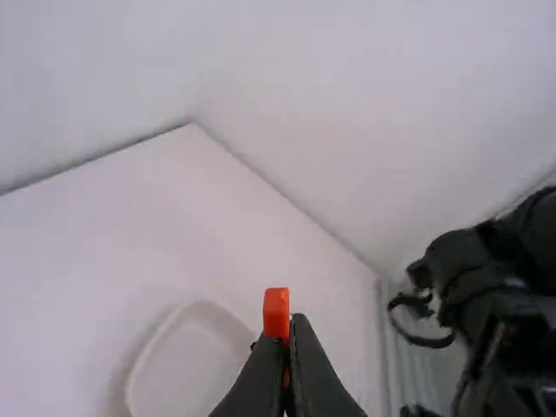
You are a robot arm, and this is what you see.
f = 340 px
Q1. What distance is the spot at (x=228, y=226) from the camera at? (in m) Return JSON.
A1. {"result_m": 0.698}

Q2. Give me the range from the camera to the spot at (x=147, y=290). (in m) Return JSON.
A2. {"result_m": 0.470}

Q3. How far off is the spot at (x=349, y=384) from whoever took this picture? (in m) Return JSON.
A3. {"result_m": 0.597}

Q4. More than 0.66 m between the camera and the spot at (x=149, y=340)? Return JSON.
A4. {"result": false}

